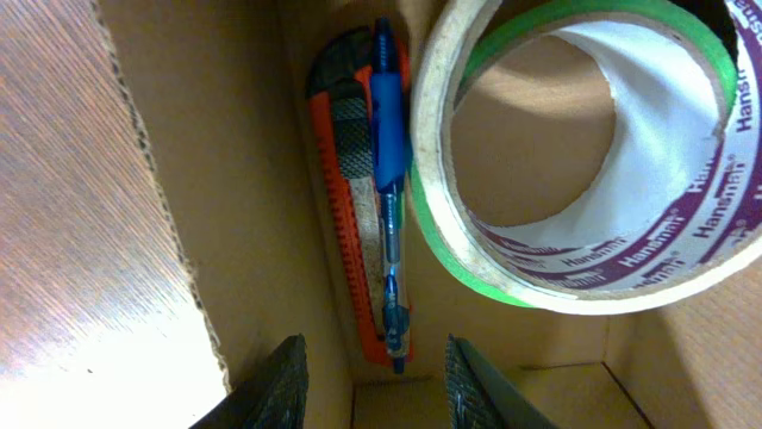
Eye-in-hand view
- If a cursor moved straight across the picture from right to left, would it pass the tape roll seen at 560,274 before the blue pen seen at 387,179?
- yes
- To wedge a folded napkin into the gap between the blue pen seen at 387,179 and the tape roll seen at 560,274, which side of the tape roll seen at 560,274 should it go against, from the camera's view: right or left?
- left
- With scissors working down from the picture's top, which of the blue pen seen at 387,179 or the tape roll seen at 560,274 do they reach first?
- the blue pen
